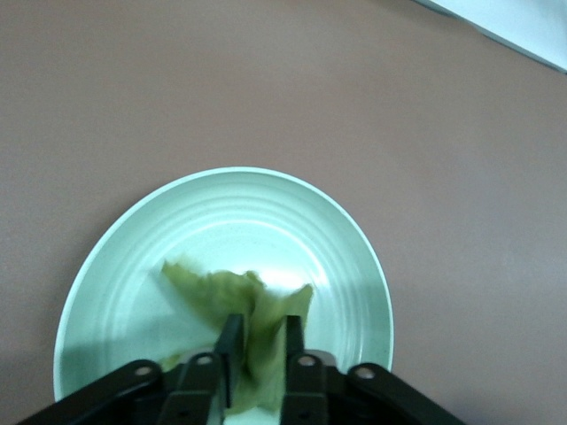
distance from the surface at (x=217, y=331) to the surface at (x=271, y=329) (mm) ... 40
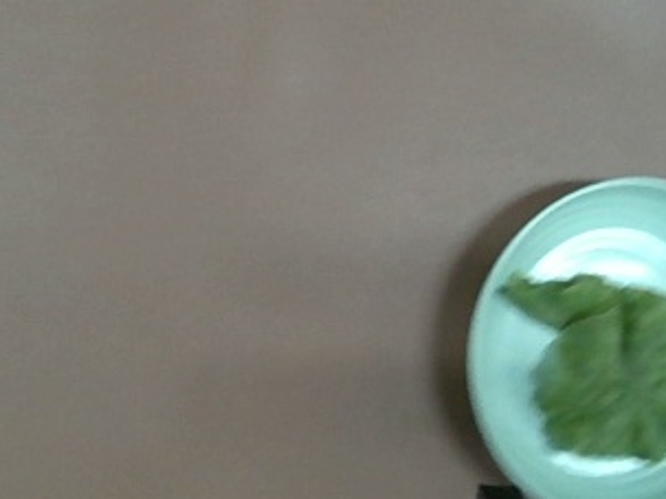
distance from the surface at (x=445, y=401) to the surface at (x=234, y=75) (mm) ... 220
